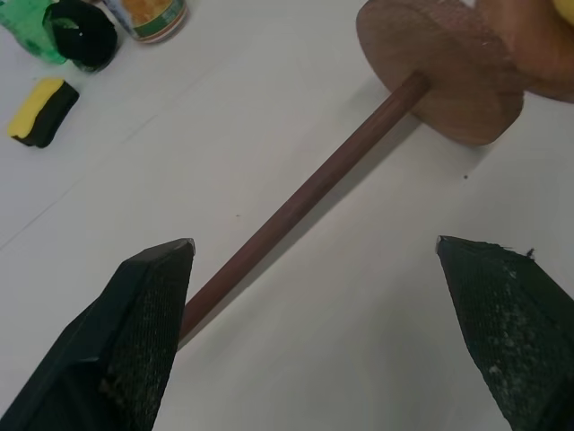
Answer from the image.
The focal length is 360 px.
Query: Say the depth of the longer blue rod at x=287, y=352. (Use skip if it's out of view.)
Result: skip
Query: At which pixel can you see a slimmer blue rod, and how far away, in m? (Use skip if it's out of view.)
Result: skip
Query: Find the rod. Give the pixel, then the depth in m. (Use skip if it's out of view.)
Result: x=306, y=193, 0.188 m
